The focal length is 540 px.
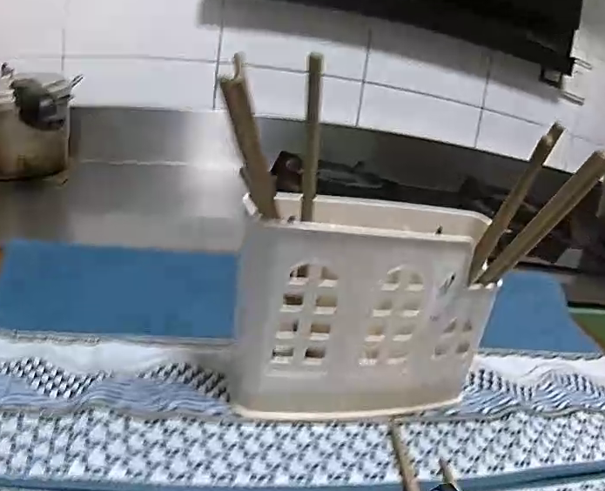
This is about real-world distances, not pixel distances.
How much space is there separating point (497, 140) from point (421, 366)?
43.39 inches

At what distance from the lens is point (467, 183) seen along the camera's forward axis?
118.1 cm

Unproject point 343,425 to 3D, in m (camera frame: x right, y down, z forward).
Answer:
(0.032, 0.127, 0.370)

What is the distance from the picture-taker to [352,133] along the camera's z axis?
3.968 feet

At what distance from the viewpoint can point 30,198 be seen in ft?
2.629

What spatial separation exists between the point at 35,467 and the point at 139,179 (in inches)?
30.44

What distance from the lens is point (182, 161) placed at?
1.135 meters

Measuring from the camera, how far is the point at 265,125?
1158 mm

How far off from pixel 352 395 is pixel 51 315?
0.884ft

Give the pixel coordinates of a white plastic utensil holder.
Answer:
(364, 336)

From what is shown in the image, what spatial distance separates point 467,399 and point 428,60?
983 mm

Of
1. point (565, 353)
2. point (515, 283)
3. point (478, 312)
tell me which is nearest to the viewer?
point (478, 312)

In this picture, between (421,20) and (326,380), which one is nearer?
(326,380)

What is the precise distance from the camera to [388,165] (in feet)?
4.118

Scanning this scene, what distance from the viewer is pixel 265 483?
0.300 meters

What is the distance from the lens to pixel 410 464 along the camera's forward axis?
0.333 metres

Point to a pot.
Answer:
(24, 127)

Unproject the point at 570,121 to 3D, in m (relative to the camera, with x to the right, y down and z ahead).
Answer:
(0.763, -0.374, 1.364)

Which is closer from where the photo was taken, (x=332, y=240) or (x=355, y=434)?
(x=332, y=240)
